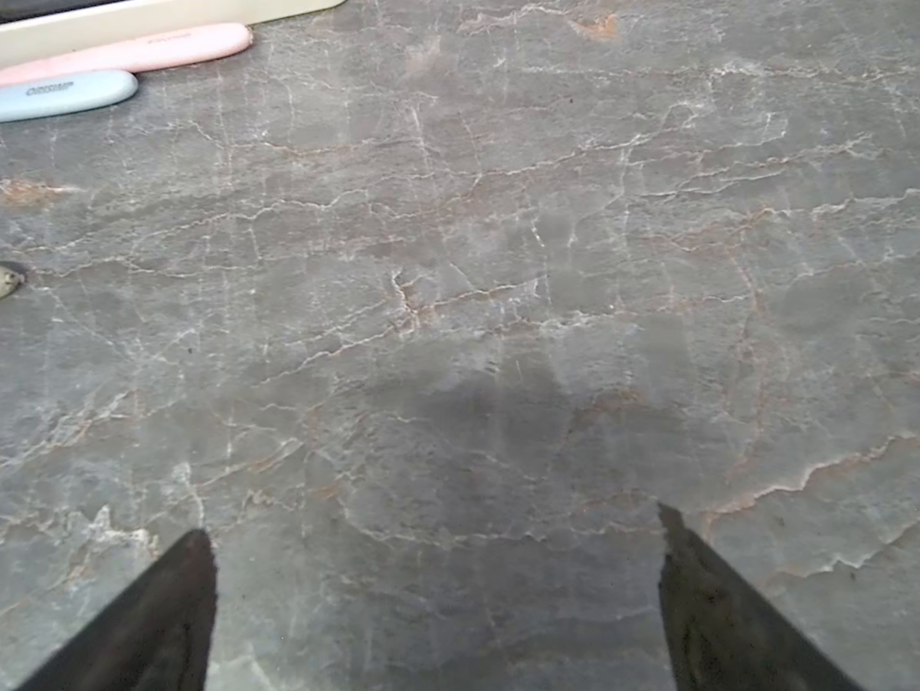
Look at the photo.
**Determine the lateral and vertical displacement of the end effector required to align it with the pink toothbrush seen at (135, 58) in the gripper frame. Give it in centimetres.**
That's 12.5cm to the left and 6.6cm up.

**If the end effector travels 7cm straight along where it's pointed, does it stop short of the pink toothbrush seen at (135, 58)? Write 1 for yes and 0 for no.**
1

